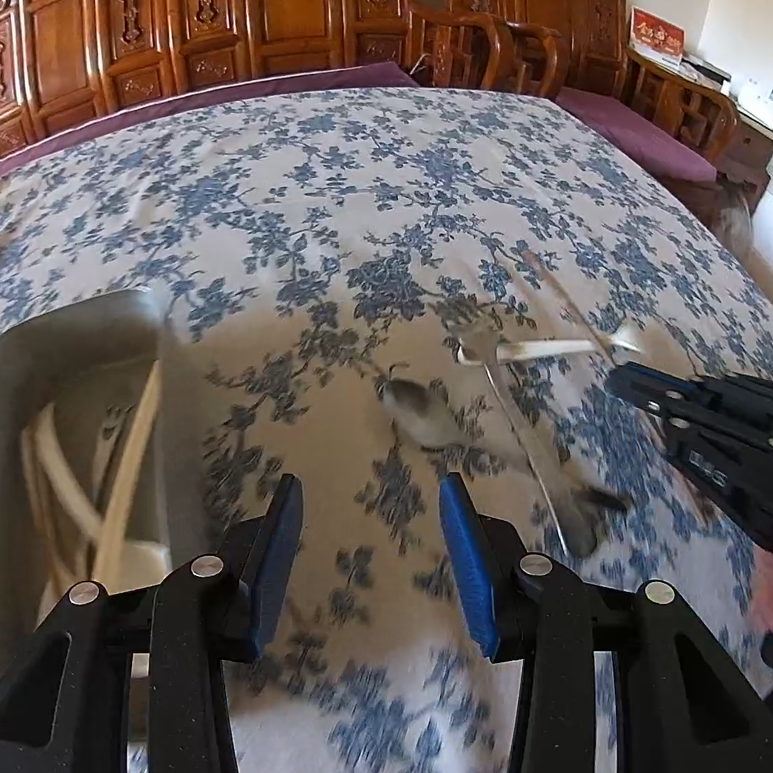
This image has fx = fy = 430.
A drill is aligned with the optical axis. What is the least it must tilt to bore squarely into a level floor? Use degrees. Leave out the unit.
34
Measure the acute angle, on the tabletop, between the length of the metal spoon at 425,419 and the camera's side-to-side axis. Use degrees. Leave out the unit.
41
